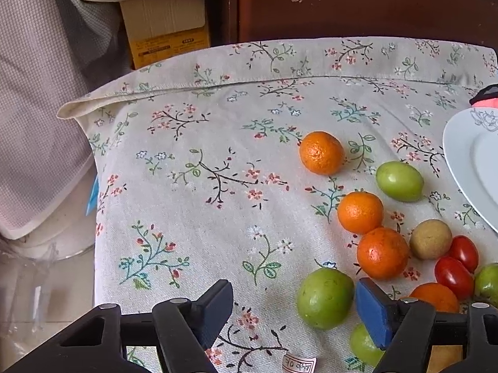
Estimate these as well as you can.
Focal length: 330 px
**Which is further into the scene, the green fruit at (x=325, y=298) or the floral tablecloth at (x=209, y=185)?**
The floral tablecloth

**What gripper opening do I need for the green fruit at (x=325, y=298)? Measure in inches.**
Roughly 1.1 in

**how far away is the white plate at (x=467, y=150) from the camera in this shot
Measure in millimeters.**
Roughly 268 mm

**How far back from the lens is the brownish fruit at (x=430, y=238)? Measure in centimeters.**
Roughly 19.0 cm

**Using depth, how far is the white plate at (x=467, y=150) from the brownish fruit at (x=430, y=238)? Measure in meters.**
Roughly 0.129 m

